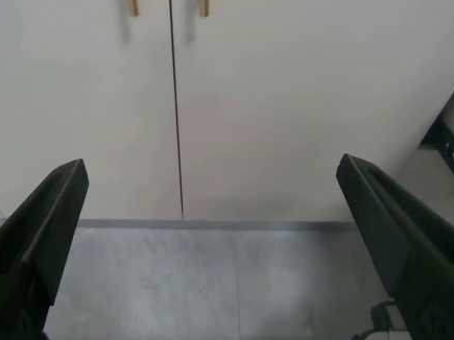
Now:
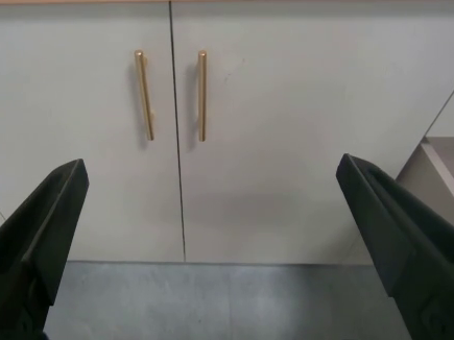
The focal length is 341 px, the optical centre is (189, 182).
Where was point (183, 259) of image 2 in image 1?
[180, 217]
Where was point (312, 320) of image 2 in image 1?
[334, 289]
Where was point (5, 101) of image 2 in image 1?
out of view
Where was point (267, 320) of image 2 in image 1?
[281, 289]
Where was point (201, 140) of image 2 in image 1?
[202, 30]
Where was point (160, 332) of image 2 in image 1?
[153, 303]
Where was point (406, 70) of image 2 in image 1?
out of view
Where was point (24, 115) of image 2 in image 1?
out of view
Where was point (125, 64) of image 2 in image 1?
out of view
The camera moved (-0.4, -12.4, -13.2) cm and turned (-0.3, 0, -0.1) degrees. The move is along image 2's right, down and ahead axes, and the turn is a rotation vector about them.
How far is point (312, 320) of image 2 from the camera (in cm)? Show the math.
Match in image 1: (334, 289)
Lens distortion: small
Corrected for the turn = (334, 289) rotated by (0.3, 0, 0.1) degrees = (334, 287)
Disparity in y = 287 - 320 = -33 px
Pixels from centre = 287 - 182 = 105 px
Depth = (focal length * move down - pixels from centre * move ahead) / disparity = (341 * (-12.4) - 105 * (-13.2)) / (-33) = (-4228.4 - (-1386)) / (-33) = -2842.4 / (-33) = 86.1 cm
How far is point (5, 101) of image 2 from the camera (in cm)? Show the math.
Match in image 1: out of view, so can't triangulate
Depth by eye: about 52.0 cm
